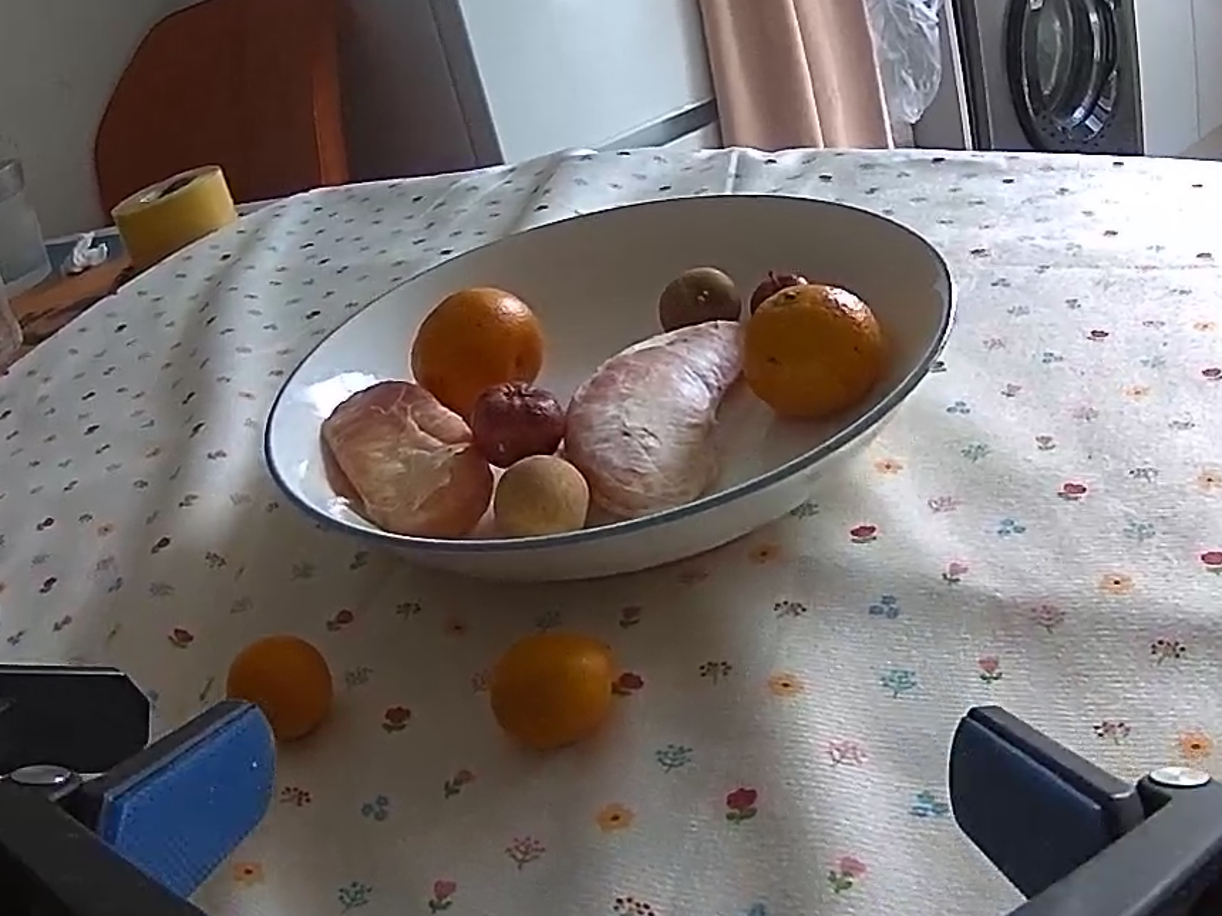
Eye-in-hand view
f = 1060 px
A person facing toward the camera: which side of the small pale fruit at [539, 497] is the small orange at [815, 349] on for them, left or right?
A: right
B: left
B: left
Which way should the small orange at [815, 349] slide to get farther from the centre of the photo, right or left?
A: left
B: right
B: right
